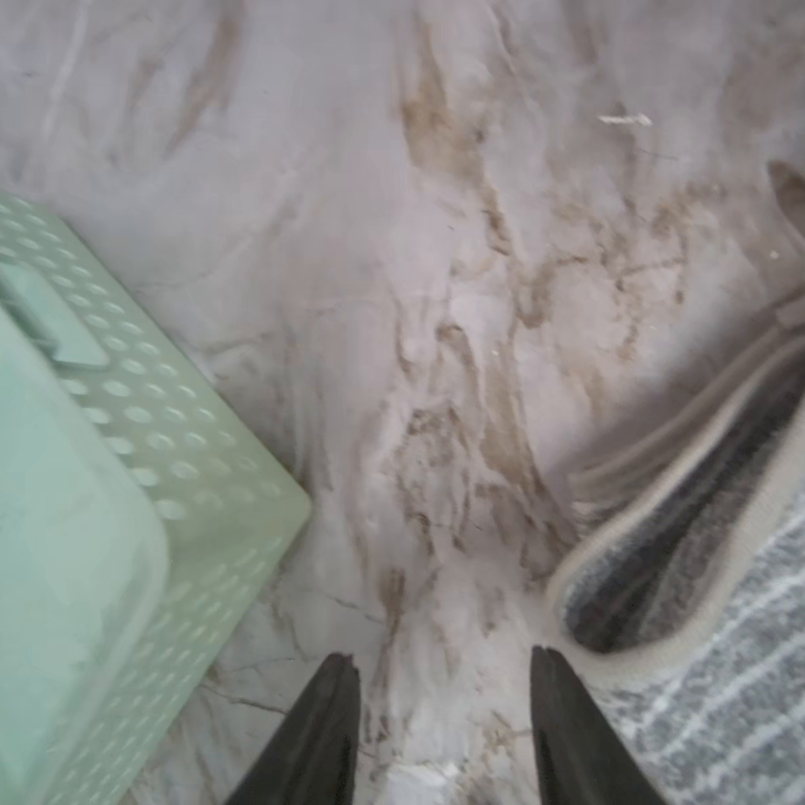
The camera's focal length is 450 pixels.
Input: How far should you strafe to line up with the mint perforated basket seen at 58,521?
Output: That's 22.4 centimeters left.
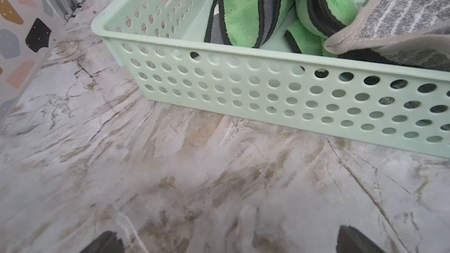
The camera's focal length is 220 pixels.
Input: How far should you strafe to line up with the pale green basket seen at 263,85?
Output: That's 2.5 centimeters right.
